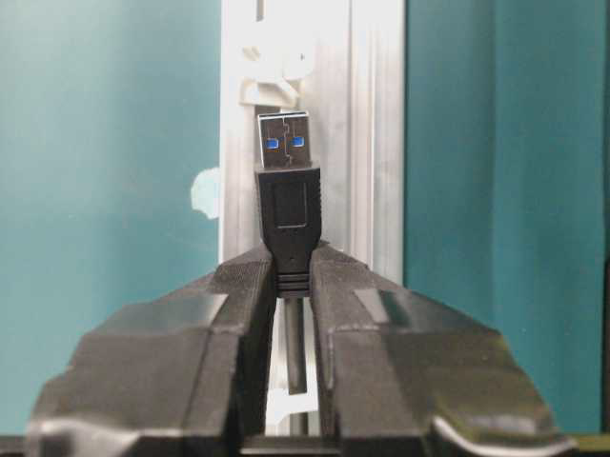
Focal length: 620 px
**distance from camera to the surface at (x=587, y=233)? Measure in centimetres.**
Approximately 24.0 cm.

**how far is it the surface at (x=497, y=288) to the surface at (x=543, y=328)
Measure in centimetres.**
Best guess: 2.4 cm.

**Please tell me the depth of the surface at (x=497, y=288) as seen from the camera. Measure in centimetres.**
Depth: 23.5 cm.

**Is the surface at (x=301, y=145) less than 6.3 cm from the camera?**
no

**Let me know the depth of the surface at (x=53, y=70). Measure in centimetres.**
The camera is 21.7 cm from the surface at (x=53, y=70).

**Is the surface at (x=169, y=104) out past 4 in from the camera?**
yes

